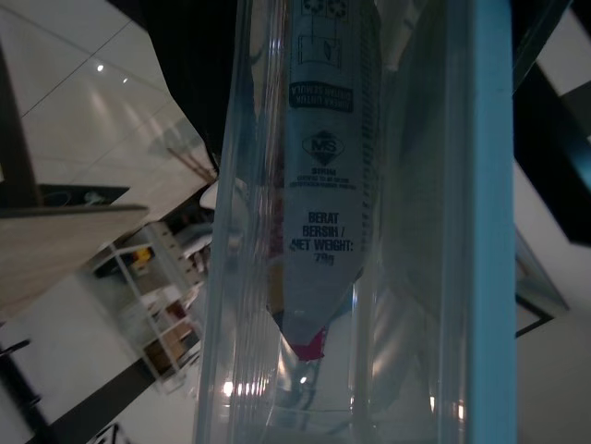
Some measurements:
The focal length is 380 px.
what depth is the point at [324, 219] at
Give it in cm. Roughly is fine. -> approximately 8 cm
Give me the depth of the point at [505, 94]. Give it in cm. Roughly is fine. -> approximately 6 cm
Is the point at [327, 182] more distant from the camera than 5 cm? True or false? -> true
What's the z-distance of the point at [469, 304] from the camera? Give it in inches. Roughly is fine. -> approximately 3 in
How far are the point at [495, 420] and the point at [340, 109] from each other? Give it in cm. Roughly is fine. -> approximately 7 cm
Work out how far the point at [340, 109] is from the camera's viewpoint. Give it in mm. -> approximately 76 mm
